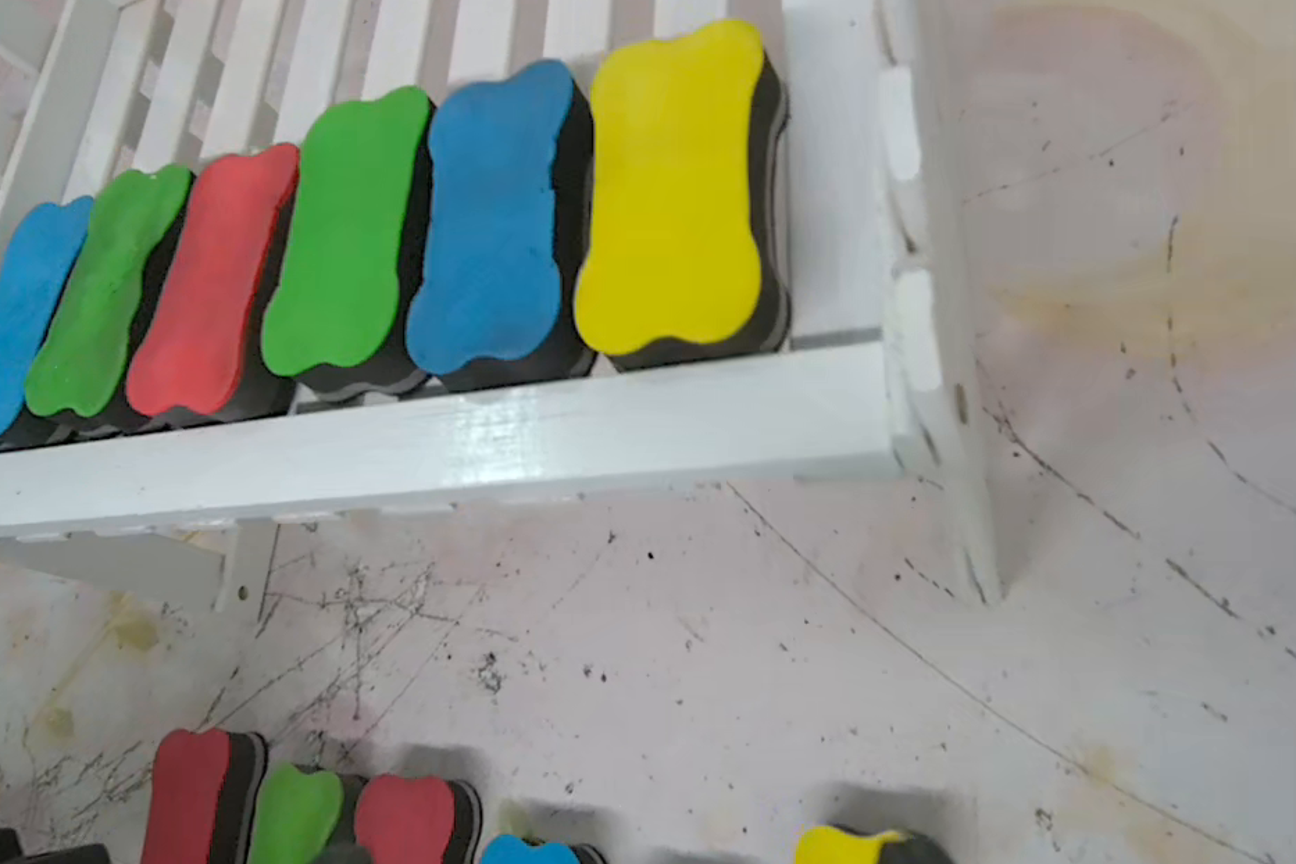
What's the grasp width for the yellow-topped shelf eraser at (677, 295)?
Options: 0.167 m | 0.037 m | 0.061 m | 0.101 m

0.037 m

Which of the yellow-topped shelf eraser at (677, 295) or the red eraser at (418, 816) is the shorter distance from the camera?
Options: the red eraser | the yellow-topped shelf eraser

the yellow-topped shelf eraser

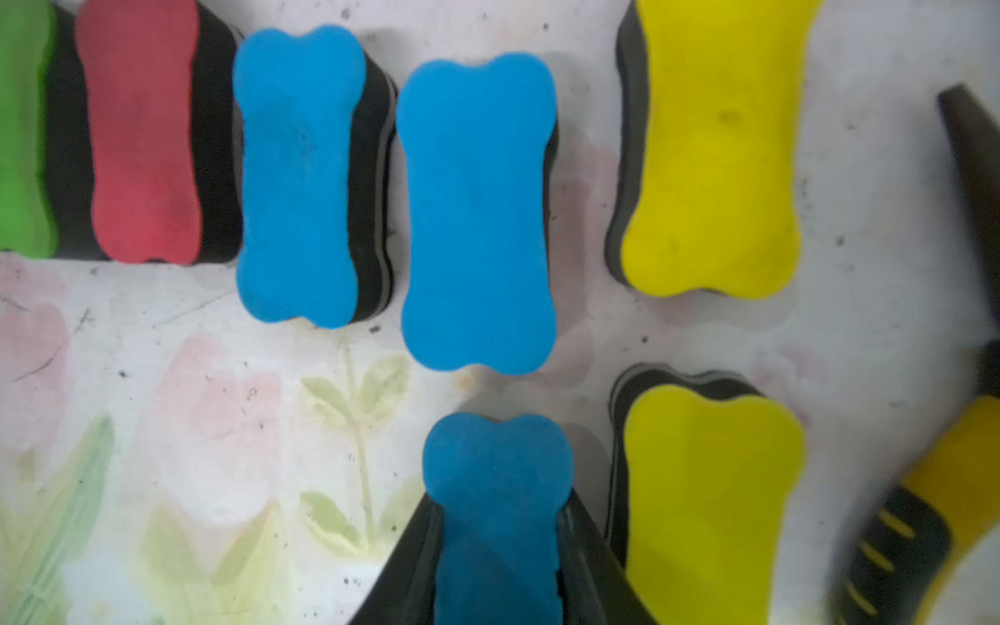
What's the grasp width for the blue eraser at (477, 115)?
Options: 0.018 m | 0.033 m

0.033 m

